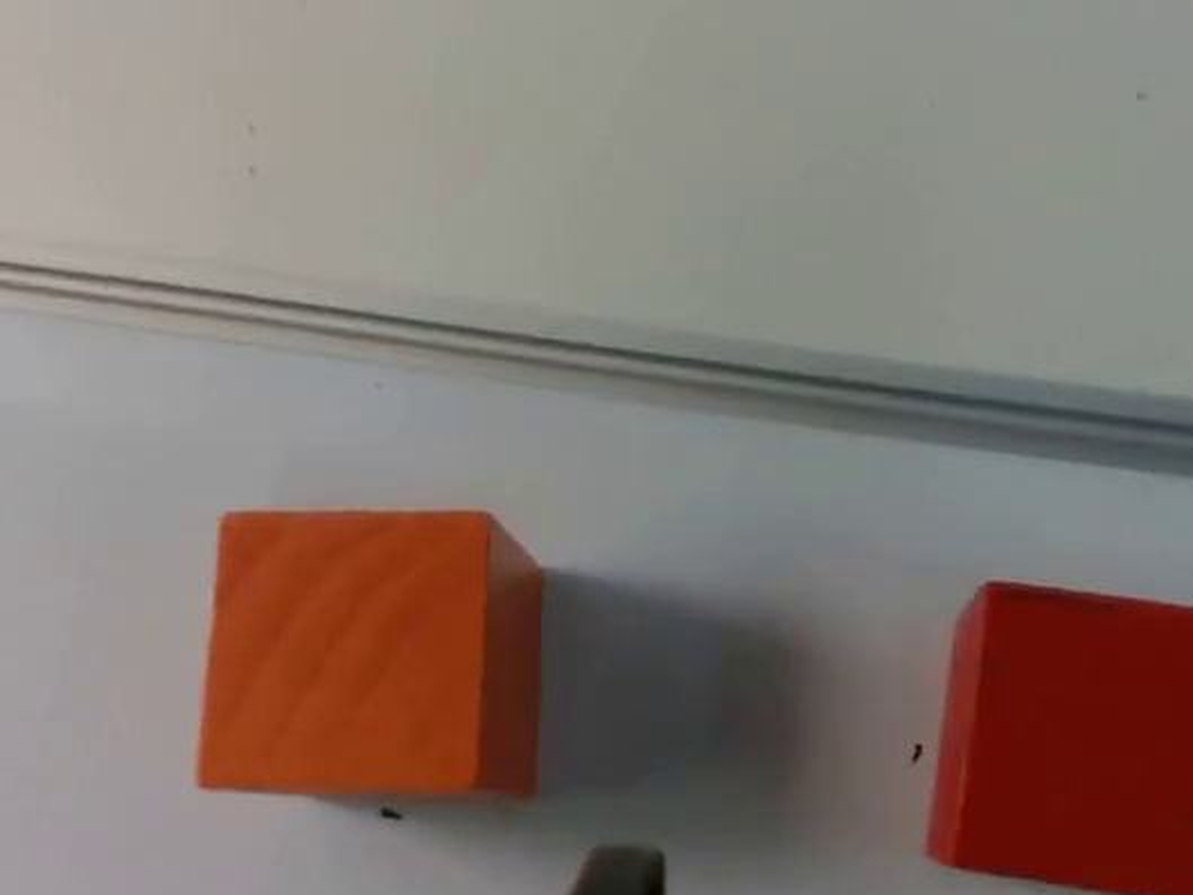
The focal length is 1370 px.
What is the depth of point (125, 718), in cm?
30.1
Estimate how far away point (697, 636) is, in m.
0.294
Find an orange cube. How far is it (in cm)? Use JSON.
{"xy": [373, 654], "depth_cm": 24.4}
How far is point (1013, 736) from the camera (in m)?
0.234
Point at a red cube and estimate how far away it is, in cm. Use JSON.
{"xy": [1106, 747], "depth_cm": 23.2}
